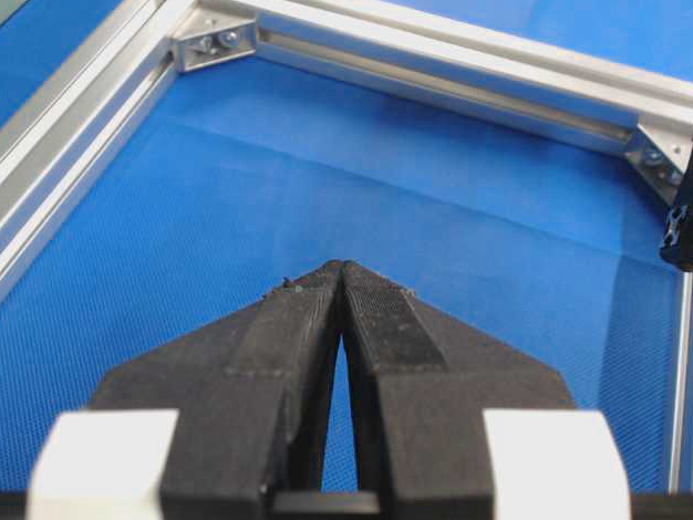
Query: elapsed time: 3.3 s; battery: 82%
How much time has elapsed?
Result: 3.3 seconds
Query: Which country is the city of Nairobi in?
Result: Nairobi is in Kenya.
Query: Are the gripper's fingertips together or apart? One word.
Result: Together
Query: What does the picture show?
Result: A dark gripper with two fingers points over a blue textured surface bordered by silver metal rails.
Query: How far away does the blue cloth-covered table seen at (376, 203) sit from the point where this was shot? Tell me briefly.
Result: In camera coordinates, the blue cloth-covered table seen at (376, 203) has a depth of 28.0 cm.
